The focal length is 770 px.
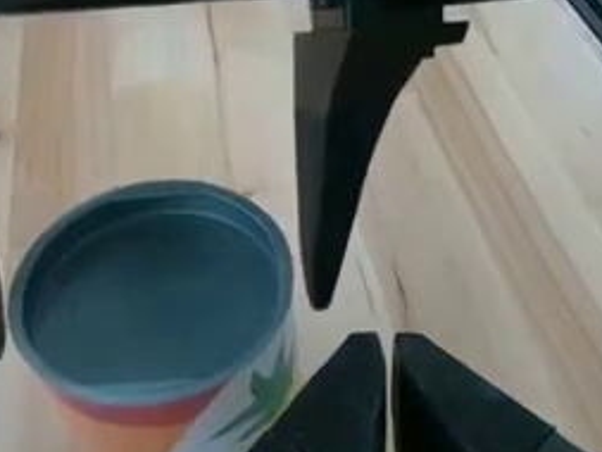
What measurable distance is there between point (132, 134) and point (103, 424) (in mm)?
192

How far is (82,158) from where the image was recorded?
0.331 metres

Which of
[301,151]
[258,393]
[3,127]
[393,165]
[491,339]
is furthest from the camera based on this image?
[3,127]

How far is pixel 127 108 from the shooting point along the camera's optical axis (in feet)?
1.155

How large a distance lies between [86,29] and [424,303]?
9.22 inches

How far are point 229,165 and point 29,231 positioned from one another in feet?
0.274

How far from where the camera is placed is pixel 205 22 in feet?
1.294

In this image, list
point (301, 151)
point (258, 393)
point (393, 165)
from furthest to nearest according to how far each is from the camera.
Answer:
point (393, 165), point (301, 151), point (258, 393)

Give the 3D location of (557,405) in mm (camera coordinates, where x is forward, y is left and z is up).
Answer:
(242, -81, -57)

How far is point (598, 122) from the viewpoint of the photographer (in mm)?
329

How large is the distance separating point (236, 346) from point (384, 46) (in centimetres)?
7.3

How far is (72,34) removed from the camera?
0.394 m

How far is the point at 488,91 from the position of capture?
347mm

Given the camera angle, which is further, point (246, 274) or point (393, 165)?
point (393, 165)

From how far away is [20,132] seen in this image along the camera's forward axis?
0.344 meters

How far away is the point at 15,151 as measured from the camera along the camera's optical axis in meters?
0.335

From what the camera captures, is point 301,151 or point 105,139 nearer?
point 301,151

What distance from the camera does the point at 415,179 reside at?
0.312 m

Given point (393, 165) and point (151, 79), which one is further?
point (151, 79)

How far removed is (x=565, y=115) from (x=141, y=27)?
0.695 feet

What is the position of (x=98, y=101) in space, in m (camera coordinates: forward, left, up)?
(0.356, 0.093, 0.057)

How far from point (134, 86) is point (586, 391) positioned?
23.8cm

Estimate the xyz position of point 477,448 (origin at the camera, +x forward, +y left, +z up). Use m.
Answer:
(0.070, -0.016, -0.020)
